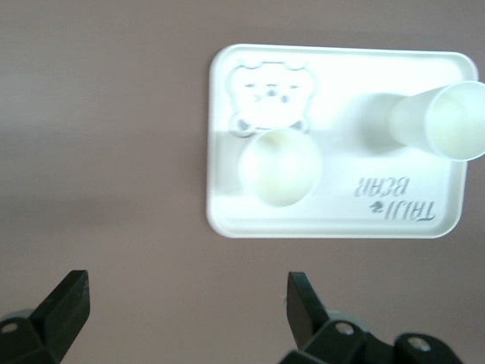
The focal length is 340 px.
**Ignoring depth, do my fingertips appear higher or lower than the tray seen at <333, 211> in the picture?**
The fingertips are lower in the picture.

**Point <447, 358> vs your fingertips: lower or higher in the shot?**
Point <447, 358> is lower in the shot.

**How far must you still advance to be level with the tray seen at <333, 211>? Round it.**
Around 0.25 m to go.

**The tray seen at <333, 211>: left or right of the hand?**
The answer is right.

